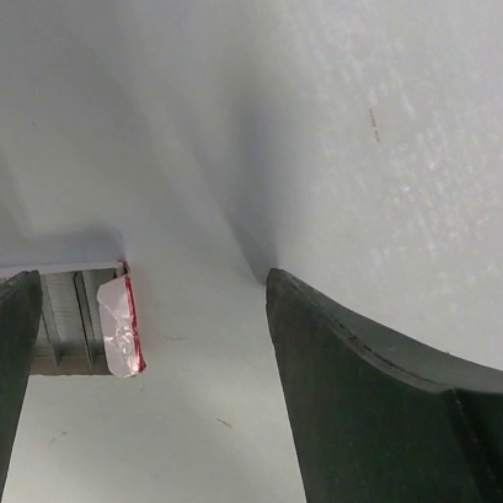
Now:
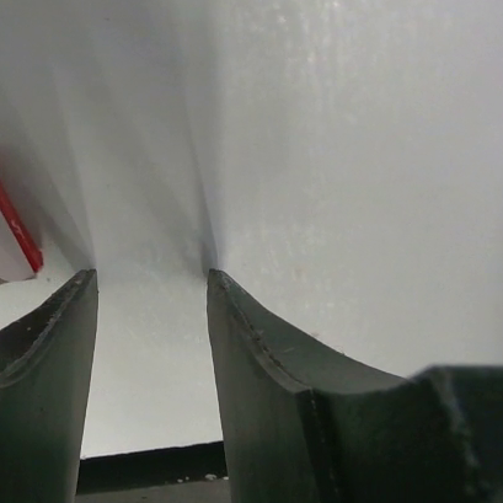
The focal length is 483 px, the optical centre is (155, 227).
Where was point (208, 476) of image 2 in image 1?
out of view
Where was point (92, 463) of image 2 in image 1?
out of view
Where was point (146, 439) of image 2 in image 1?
out of view
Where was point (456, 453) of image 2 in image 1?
on the gripper
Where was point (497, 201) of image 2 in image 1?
out of view
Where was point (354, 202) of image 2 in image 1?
out of view
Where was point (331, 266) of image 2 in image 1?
out of view
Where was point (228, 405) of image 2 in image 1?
on the gripper
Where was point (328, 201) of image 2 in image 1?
out of view
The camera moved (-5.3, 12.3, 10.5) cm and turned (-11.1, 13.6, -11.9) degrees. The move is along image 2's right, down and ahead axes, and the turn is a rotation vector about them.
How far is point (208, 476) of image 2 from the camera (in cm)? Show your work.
Match in image 1: out of view, so can't triangulate
Estimated depth: about 21.3 cm
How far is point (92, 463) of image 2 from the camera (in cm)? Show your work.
Match in image 1: out of view, so can't triangulate
Estimated depth: about 21.4 cm
